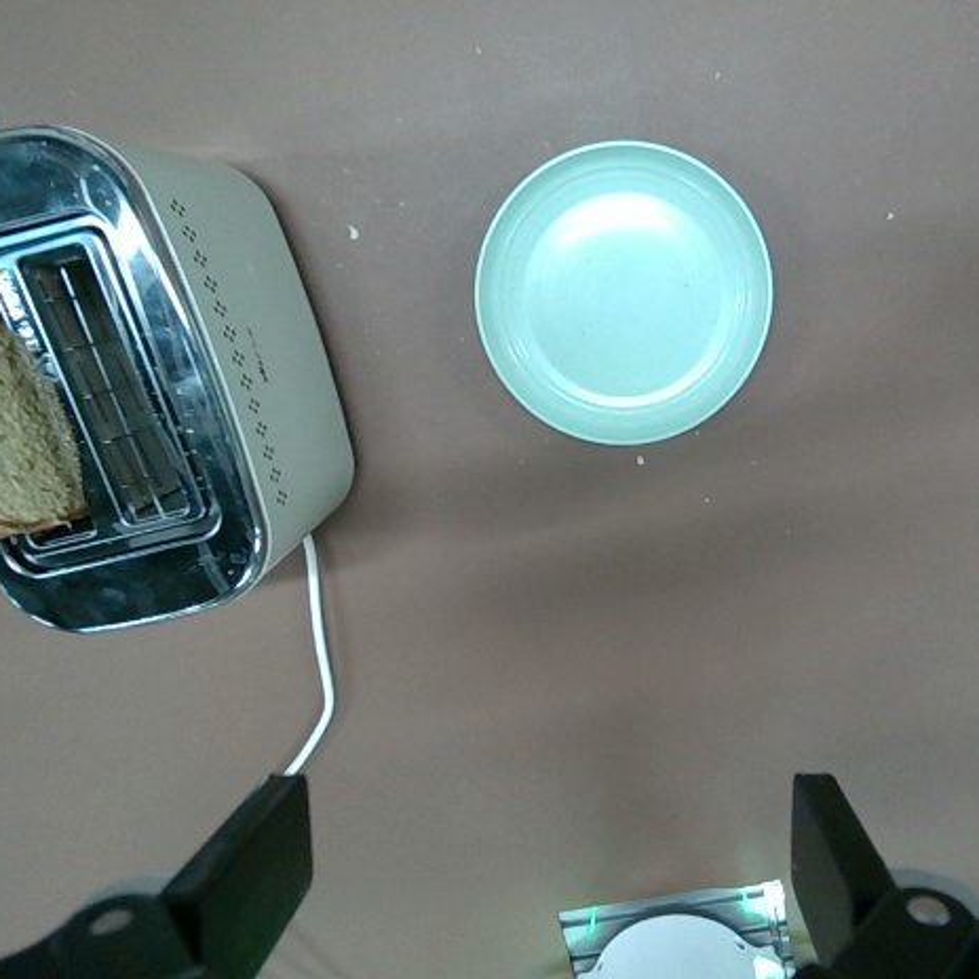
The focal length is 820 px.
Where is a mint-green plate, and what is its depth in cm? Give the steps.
Position in the image: (625, 273)
Edges: (624, 142), (624, 444)
Apparent size = 444 − 142 = 302 px
Actual size ≈ 20.0 cm
Depth = focal length × actual size / apparent size = 820 × 20.0 / 302 = 54.3 cm
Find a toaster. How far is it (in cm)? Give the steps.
Position in the image: (138, 266)
Edges: (74, 132), (194, 611)
Apparent size = √((194 − 74)² + (611 − 132)²) = 494 px
Actual size ≈ 24.1 cm
Depth = focal length × actual size / apparent size = 820 × 24.1 / 494 = 40.0 cm
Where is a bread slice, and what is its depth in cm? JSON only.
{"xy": [1, 452], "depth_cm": 39.5}
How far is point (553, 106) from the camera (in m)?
0.537
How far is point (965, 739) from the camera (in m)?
0.666
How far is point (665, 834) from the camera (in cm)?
69.2
